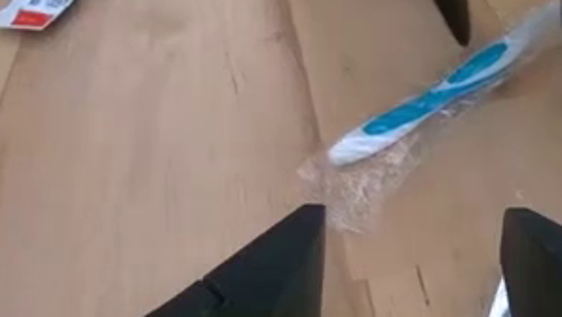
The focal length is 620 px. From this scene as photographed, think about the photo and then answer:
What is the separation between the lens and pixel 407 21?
28.1 centimetres

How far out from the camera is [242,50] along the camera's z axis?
0.29 meters

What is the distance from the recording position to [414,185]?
0.705 feet

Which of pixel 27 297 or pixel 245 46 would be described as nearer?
pixel 27 297

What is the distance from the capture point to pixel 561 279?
7.9cm

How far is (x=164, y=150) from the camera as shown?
0.25m

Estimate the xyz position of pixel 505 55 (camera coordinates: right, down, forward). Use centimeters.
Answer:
(9.1, -4.2, 23.9)

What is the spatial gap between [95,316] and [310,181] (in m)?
0.08

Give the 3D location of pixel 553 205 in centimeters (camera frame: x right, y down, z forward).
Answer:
(9.1, 1.6, 19.6)

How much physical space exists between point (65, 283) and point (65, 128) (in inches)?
3.18

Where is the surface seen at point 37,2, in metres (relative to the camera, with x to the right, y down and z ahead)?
(-0.125, -0.081, 0.334)

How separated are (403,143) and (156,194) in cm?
9.3

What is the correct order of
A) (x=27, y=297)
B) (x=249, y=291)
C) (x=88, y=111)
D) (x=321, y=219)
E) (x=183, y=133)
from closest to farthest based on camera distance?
(x=249, y=291)
(x=321, y=219)
(x=27, y=297)
(x=183, y=133)
(x=88, y=111)

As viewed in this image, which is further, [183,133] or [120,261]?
[183,133]

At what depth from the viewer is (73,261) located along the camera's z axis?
0.732 feet

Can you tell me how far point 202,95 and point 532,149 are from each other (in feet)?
0.46

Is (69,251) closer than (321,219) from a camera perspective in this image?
No

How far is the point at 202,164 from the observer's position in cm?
24.3

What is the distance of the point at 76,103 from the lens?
11.20 inches

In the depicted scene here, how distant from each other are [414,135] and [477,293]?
70 millimetres

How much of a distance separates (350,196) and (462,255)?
4.5 centimetres

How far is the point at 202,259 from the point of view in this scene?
0.696ft

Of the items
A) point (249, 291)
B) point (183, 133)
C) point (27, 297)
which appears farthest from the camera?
point (183, 133)
